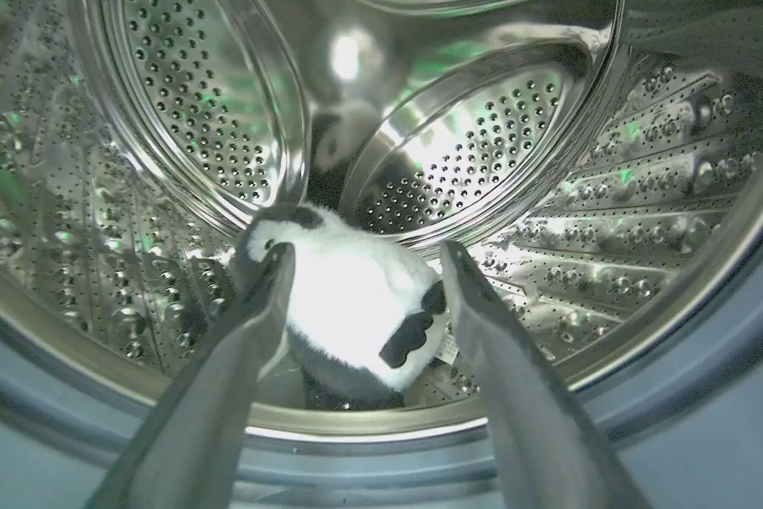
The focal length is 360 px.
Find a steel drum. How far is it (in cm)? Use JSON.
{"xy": [609, 189], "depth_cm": 33.7}
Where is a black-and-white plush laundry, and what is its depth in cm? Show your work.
Pixel: (350, 308)
Opposite edges: (302, 367), (368, 233)
Size in the image = sqrt((368 - 302)^2 + (367 - 233)^2) = 149 px
Physical size ≈ 12.4 cm
Depth = focal length * physical size / size in the image = 360 * 12.4 / 149 = 30.0 cm
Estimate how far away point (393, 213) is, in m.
0.482
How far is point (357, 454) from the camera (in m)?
0.203
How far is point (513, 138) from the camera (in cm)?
43.5
